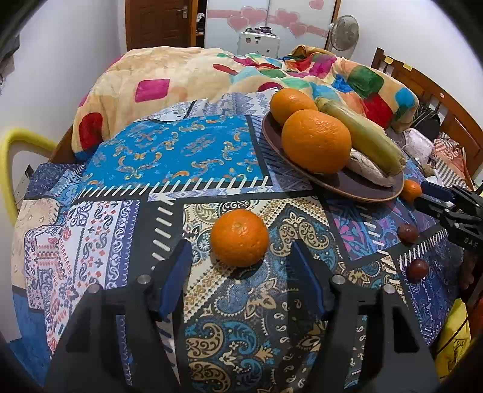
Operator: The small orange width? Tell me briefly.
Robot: Close to 36mm.
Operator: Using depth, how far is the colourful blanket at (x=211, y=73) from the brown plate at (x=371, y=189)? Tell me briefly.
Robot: approx 471mm
